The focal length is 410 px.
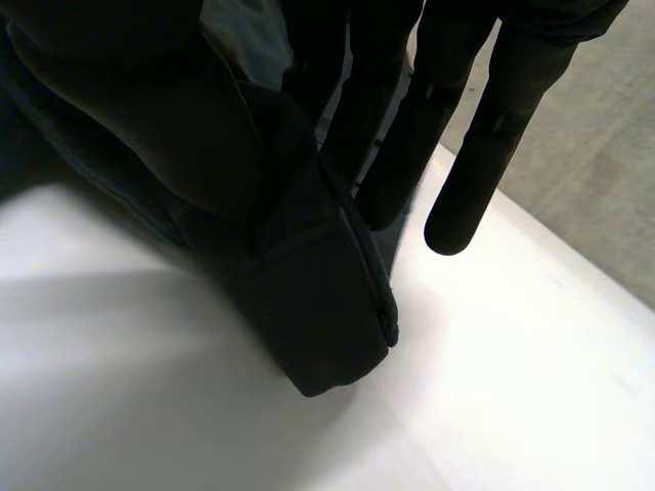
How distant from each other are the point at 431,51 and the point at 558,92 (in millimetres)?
571

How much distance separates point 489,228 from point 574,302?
3.75 inches

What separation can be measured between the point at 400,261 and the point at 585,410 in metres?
0.117

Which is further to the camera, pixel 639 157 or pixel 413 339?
pixel 639 157

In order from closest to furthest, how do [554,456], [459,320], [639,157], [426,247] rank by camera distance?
[554,456] < [459,320] < [426,247] < [639,157]

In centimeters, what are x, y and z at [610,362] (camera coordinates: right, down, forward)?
(19.1, 8.0, 26.6)

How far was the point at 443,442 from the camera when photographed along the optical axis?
13.5 centimetres

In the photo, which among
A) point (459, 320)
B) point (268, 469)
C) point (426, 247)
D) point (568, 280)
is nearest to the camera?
point (268, 469)

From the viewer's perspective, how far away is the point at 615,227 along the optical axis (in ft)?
1.758

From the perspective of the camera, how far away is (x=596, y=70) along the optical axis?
54.8cm

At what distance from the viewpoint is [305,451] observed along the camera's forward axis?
4.45 inches

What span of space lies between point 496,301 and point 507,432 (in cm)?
10.8

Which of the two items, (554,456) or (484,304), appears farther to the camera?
(484,304)

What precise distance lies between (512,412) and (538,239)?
36.1cm

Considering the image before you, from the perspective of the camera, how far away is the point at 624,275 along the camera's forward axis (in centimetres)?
52.9

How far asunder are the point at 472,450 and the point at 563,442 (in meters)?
0.058

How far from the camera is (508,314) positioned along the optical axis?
24.1 cm

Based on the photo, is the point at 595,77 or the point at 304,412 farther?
the point at 595,77

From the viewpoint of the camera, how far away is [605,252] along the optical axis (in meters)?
0.544

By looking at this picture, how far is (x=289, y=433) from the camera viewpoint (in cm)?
11.5

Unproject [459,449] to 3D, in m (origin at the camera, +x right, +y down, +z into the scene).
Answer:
(0.046, 0.071, 0.136)

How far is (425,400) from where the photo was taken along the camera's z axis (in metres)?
0.147

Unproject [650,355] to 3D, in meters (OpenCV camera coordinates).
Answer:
(0.270, 0.094, 0.330)
